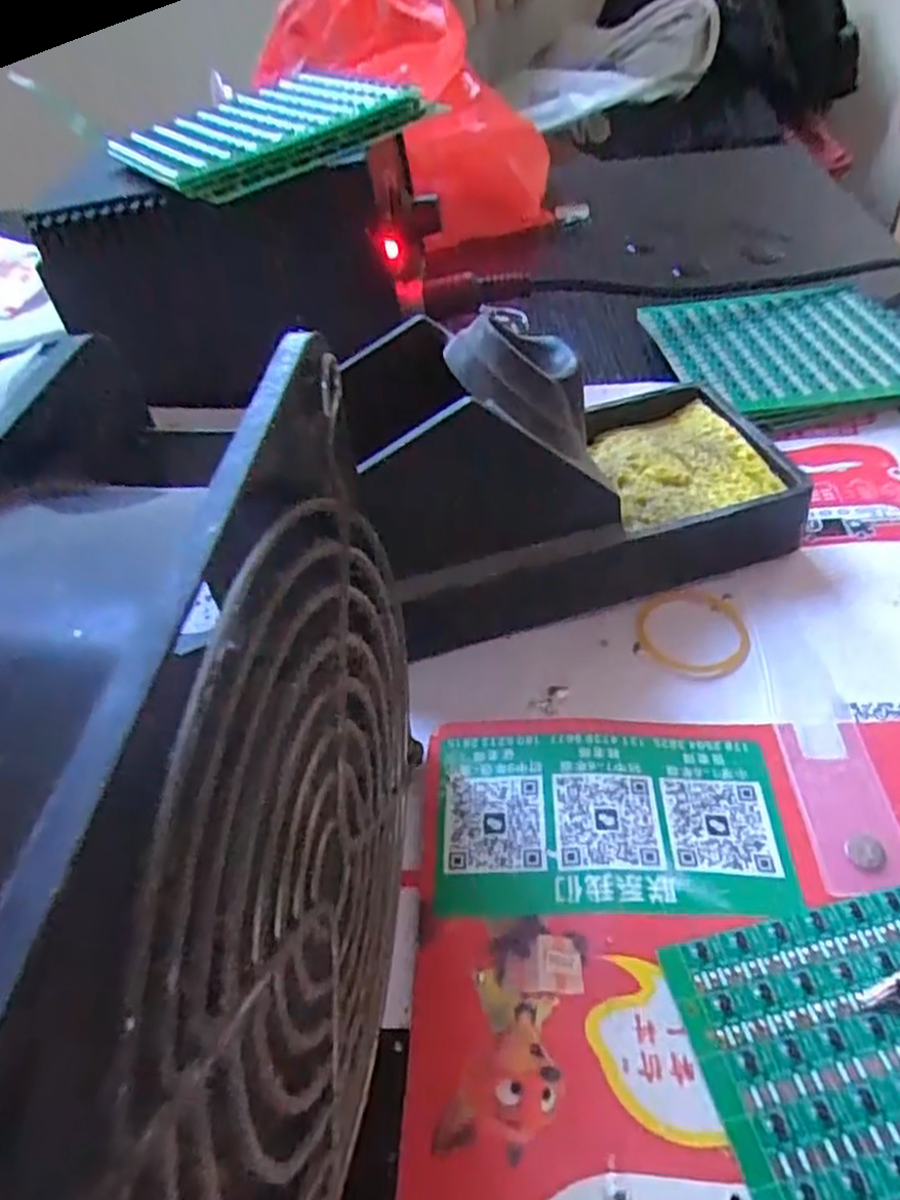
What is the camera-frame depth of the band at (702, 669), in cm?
21.6
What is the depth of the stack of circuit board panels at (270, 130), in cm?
28.2
